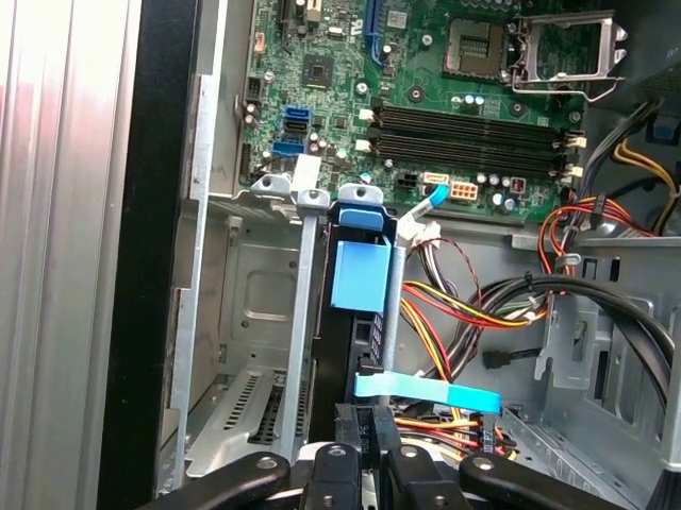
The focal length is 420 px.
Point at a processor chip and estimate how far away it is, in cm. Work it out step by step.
Pixel: (476, 41)
Endpoints: (448, 45), (502, 52)
Size in pixels = √((502 − 448)² + (52 − 45)²) = 54 px
Actual size ≈ 3.9 cm
Distance from the camera = focal length × actual size / size in pixels = 420 × 3.9 / 54 = 30.3 cm
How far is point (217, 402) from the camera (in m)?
0.273
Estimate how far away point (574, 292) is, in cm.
25.3
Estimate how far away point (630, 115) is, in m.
0.297
